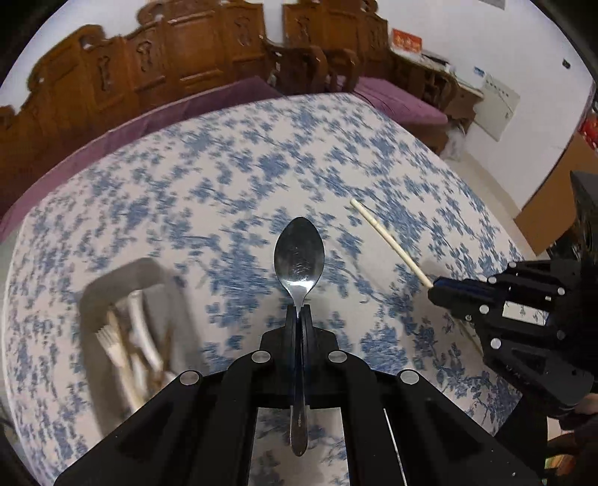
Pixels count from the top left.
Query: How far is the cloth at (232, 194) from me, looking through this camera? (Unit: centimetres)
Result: Depth: 31.0 centimetres.
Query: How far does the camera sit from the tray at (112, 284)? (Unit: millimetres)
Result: Close to 191 millimetres.
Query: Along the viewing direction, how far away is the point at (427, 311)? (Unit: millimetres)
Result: The point at (427, 311) sits about 233 millimetres away.
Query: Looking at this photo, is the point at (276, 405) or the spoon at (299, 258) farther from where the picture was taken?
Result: That's the spoon at (299, 258).
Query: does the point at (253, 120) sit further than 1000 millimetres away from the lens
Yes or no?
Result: No.
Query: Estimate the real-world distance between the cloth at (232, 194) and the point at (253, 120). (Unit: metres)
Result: That's roughly 0.237 metres.
